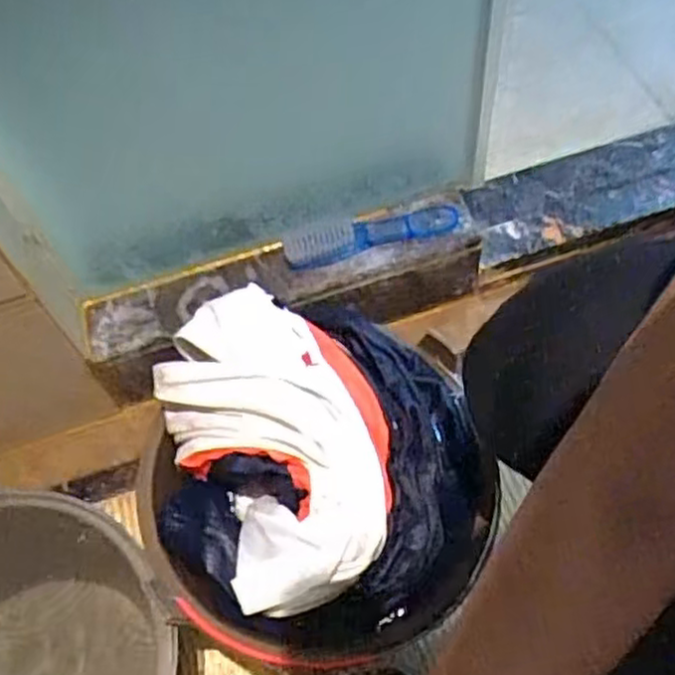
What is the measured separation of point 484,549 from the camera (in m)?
0.547

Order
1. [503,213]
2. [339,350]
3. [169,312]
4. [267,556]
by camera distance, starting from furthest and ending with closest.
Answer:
[503,213]
[169,312]
[339,350]
[267,556]

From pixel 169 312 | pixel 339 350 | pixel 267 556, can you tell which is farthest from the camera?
pixel 169 312

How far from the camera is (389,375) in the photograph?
57.3cm

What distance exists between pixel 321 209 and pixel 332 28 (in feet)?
0.827

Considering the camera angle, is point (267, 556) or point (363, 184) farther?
point (363, 184)

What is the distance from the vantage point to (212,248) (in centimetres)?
78.3

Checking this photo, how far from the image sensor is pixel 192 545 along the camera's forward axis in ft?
1.829

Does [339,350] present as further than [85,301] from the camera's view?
No

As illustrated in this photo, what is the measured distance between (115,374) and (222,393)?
11.27 inches

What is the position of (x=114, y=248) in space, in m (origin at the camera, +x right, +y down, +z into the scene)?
(-0.228, -0.091, 0.756)

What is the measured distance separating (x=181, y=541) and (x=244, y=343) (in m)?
0.156

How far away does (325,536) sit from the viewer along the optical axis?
0.513 m

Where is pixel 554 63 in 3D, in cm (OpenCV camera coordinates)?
(28.4, -35.9, 96.4)

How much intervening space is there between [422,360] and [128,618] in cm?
36.4

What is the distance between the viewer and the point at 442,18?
663 mm

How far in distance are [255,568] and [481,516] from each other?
16.9 cm

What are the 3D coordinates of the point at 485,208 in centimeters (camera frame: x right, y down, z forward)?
(18.1, -15.8, 89.9)

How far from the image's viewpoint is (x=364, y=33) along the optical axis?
0.599m

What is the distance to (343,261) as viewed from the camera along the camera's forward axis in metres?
0.782

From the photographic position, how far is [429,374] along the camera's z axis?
60.9cm

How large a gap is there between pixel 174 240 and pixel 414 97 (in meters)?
0.284

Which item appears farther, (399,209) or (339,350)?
(399,209)
